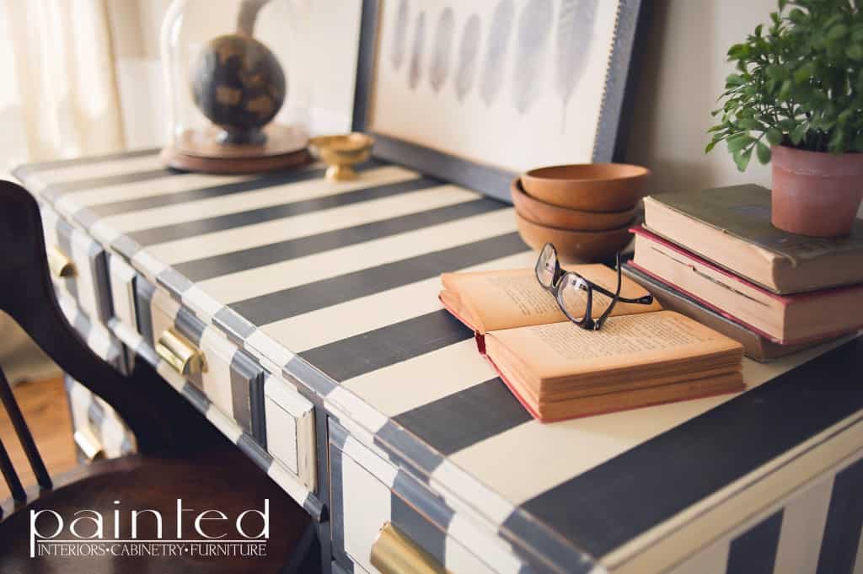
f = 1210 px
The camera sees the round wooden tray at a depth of 1.64 m.
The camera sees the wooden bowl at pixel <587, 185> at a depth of 1.24 m.
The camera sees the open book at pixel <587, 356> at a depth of 1.01 m.
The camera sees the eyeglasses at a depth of 1.12 m.
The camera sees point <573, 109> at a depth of 1.38 m.
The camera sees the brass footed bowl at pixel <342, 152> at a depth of 1.60 m.
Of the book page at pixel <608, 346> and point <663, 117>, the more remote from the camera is point <663, 117>.
